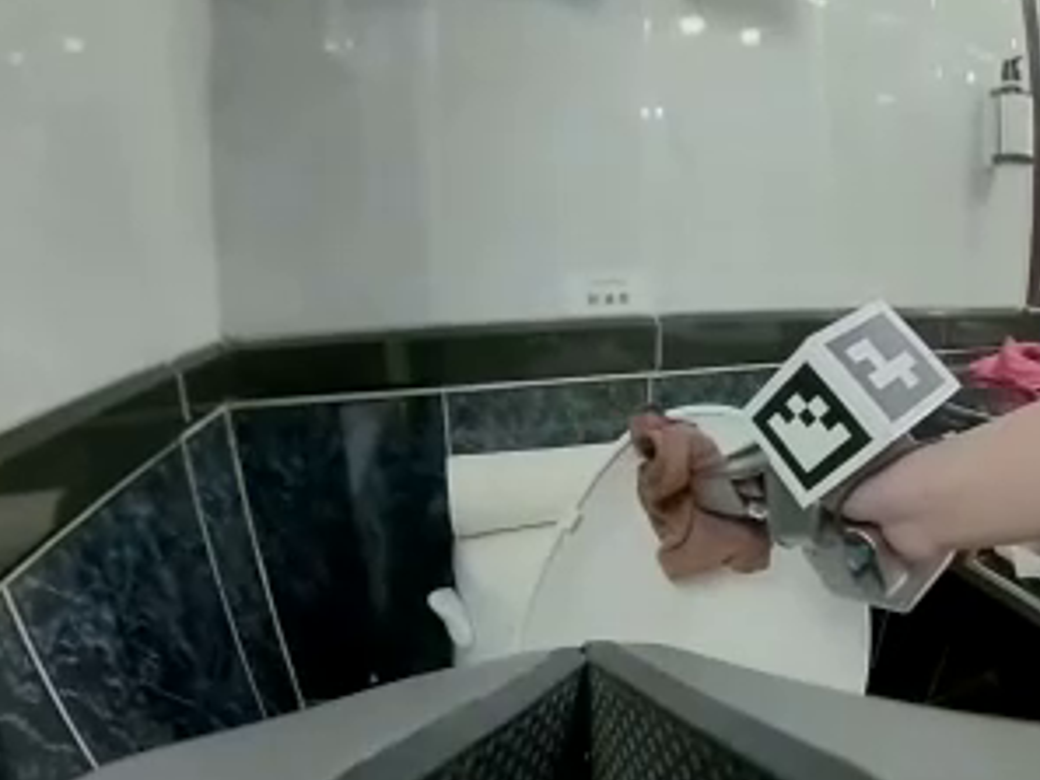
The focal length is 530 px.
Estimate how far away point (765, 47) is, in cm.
54.0
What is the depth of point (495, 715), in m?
0.079
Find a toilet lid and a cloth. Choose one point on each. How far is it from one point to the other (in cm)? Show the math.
Toilet lid: at (604, 589), depth ≈ 39.8 cm
Cloth: at (681, 452), depth ≈ 38.9 cm
Difference in the image plane ≈ 12.4 cm
Depth difference = 39.8 − 38.9 = 0.9 cm
Straight-line distance = √(difference in the image plane² + depth difference²) = √(12.4² + 0.9²) = 12.4 cm
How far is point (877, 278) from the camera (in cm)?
64.5
